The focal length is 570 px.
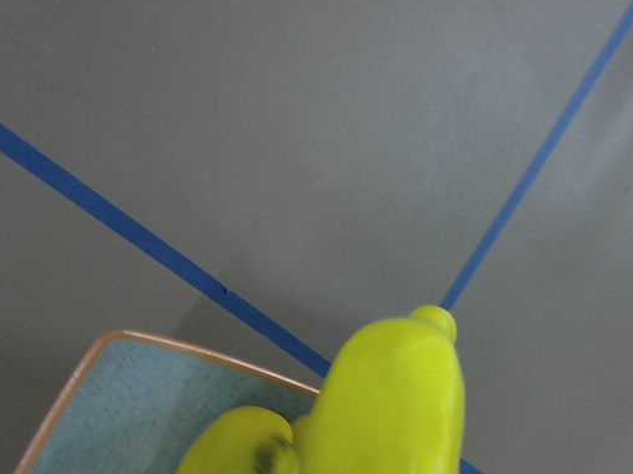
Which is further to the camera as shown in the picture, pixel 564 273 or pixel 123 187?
pixel 564 273

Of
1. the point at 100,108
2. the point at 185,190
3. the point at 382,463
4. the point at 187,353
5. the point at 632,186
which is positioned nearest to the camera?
the point at 382,463

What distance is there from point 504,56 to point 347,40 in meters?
0.117

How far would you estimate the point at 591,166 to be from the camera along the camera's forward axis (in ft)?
1.415

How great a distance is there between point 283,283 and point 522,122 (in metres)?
0.202

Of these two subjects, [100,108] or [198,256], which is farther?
[198,256]

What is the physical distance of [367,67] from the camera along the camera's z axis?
1.096ft

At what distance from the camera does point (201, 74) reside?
29.1 centimetres

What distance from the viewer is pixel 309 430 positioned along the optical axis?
15.4cm

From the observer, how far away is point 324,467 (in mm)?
143

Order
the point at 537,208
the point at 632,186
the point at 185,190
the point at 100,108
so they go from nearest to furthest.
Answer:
the point at 100,108 → the point at 185,190 → the point at 537,208 → the point at 632,186

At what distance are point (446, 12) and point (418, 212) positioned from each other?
122mm

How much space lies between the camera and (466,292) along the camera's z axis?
1.283 ft

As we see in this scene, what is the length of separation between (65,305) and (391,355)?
0.606ft

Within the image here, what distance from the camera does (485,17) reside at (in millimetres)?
368

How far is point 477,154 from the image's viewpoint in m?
0.380

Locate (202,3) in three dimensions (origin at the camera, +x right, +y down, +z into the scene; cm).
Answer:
(-5.6, -11.6, 28.7)

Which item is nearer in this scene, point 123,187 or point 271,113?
point 123,187

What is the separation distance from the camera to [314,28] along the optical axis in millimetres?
316

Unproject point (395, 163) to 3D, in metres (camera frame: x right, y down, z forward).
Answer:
(0.048, -0.045, 0.351)

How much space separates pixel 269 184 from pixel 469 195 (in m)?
0.143

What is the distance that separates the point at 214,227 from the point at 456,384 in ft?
0.588

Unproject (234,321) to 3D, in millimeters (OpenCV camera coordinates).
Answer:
(-46, 47, 316)
